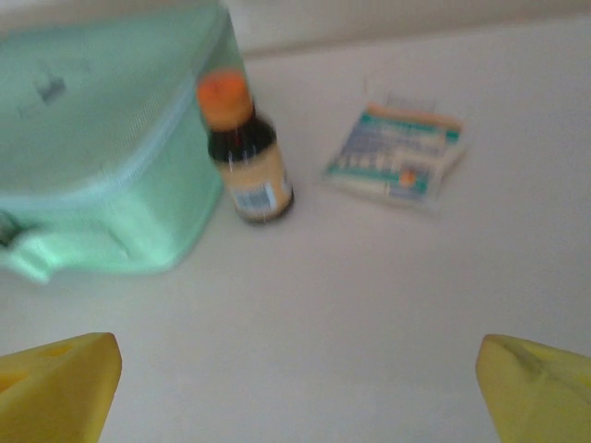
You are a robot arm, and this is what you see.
> Lateral offset direction of the small dark bottle seen at (x=247, y=166) relative to the TCP: left or right? Tell me briefly.
Should be left.
> How far is the mint-green zip case seen at (x=93, y=139) from where the fingertips are (centimetres)? Tell me briefly.
18.5 centimeters in a straight line.
> What is the fingertip distance to the printed packet seen at (x=397, y=157) (centimetres)? Tell me briefly.
19.8 centimeters in a straight line.
> What distance along the pointing axis separates the jaws from the small dark bottle seen at (x=247, y=166) (centimetres)? Tell me briefly.
About 13.6 centimeters, forward only.
